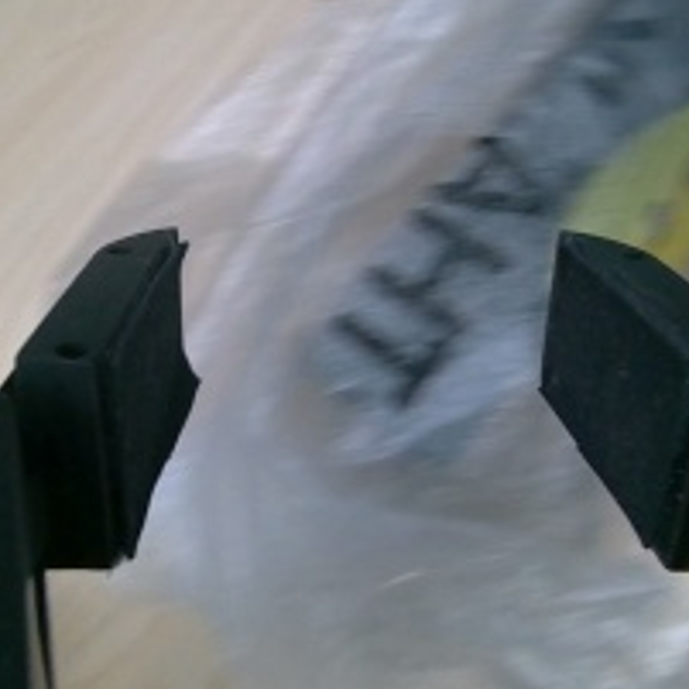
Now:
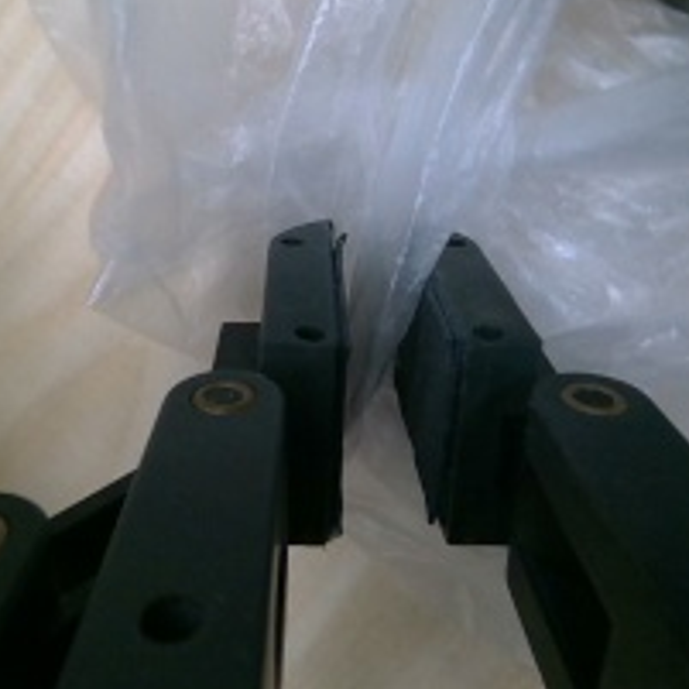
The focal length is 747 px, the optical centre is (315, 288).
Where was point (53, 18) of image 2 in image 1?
hidden
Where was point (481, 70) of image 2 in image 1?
[337, 533]
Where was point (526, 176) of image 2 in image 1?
[361, 587]
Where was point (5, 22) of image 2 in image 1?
hidden
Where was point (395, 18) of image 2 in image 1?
[295, 505]
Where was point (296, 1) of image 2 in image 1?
[245, 494]
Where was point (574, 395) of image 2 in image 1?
on the gripper
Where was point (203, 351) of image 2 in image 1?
out of view
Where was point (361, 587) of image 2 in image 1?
out of view
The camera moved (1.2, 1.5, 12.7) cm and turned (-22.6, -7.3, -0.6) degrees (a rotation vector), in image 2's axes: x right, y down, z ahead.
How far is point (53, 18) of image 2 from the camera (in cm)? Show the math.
Match in image 1: hidden, so can't triangulate
Depth ≈ 12.8 cm
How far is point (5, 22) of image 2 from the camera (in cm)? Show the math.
Match in image 1: hidden, so can't triangulate
Depth ≈ 13.0 cm
